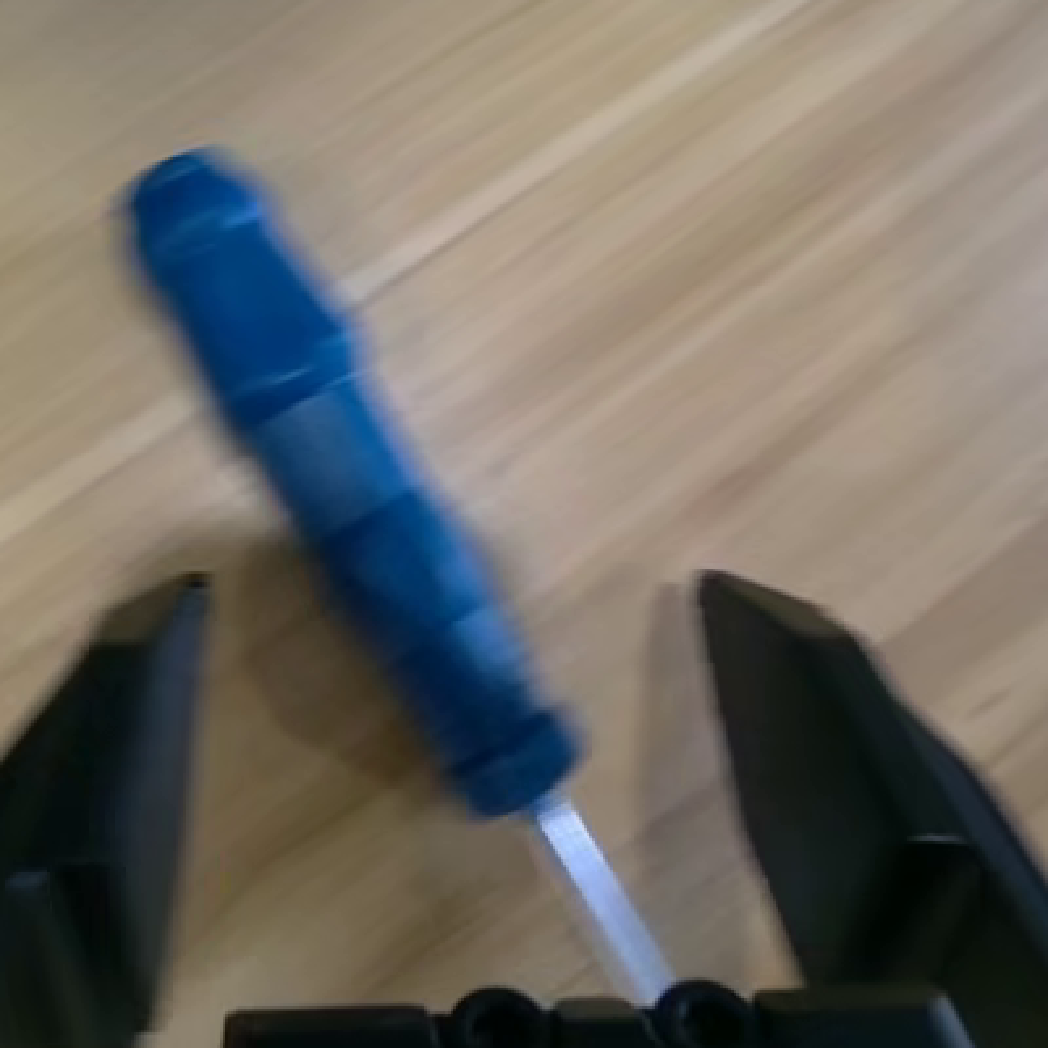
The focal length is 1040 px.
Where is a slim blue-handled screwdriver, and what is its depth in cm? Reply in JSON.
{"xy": [357, 514], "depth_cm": 10.9}
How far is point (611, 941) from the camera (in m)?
0.129
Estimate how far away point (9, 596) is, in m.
0.126
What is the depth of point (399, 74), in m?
0.134
